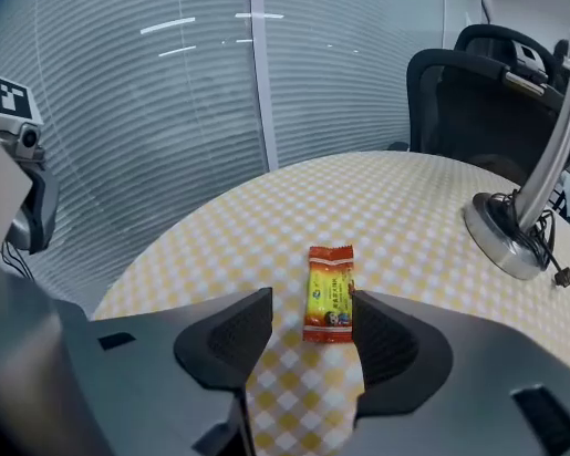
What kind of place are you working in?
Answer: It looks like an indoor room, possibly an office, with blinds and a black mesh-backed chair.
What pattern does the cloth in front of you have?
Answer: Yellow and white checks
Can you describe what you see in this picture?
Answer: A small red and yellow packet lies on a checkered tabletop between my two gripper fingers, with a metal stand, a black chair and window blinds around the table.
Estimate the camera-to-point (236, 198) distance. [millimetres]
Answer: That's 257 mm.
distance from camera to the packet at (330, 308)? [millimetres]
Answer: Approximately 122 mm.
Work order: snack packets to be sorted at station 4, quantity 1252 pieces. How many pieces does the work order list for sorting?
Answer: 1252 pieces
